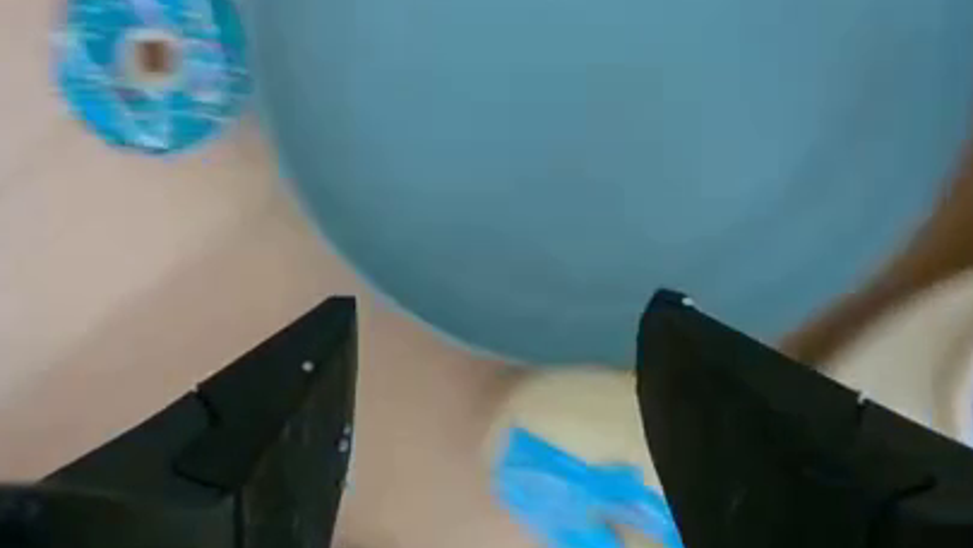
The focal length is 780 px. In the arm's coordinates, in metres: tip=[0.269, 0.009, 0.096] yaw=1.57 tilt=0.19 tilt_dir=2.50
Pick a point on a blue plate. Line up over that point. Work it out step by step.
Blue plate: at (635, 20)
Spot straight below the gripper: (397, 194)
Error right in the picture ≈ 0.062 m
Error up in the picture ≈ 0.045 m
Picture right, in the arm's axes = (cos(yaw), sin(yaw)) = (cos(1.57), sin(1.57)) = (0.001, 1.000)
Picture up, in the arm's axes = (-sin(yaw), cos(yaw)) = (-1.000, 0.001)
Move = error right × picture right + error up × picture up = 0.062 × (0.001, 1.000) + 0.045 × (-1.000, 0.001) = (-0.045, 0.062) m
Target = tip + move = (0.269, 0.009) + (-0.045, 0.062) = (0.224, 0.071) m
Length of the move = √((-0.045)² + 0.062²) = 0.077 m
Lined up already (within 0.02 m)? 0.077 ≥ 0.02, so no
